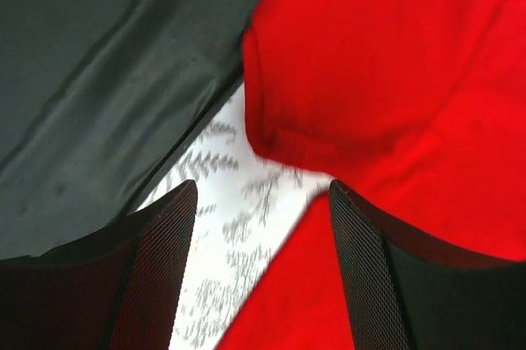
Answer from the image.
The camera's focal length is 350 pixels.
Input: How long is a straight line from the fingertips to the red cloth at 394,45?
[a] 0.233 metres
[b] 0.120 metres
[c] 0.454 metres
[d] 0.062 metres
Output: b
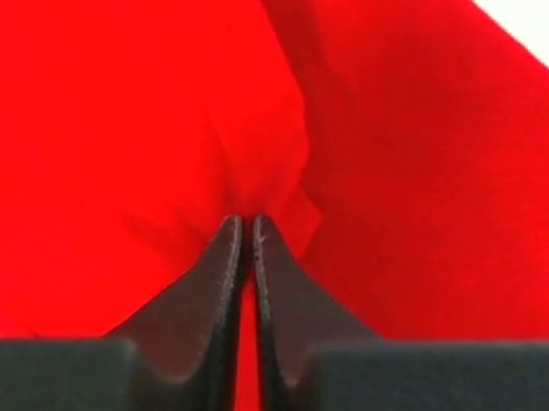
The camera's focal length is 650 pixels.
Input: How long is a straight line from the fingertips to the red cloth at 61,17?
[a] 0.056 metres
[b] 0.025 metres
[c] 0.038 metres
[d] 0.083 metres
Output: d
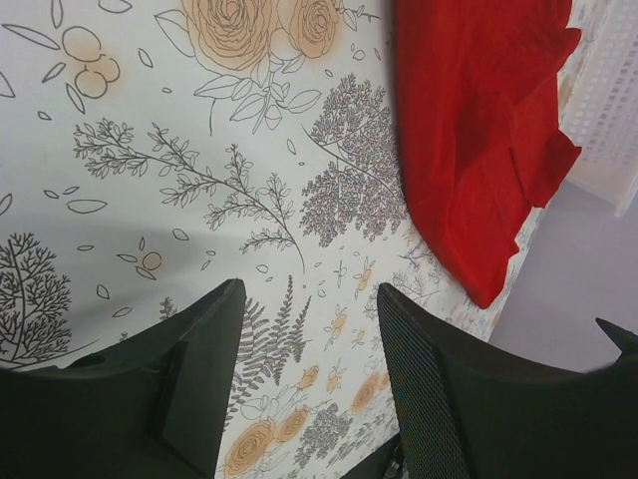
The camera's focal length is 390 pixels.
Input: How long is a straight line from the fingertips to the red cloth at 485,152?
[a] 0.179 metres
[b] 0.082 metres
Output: a
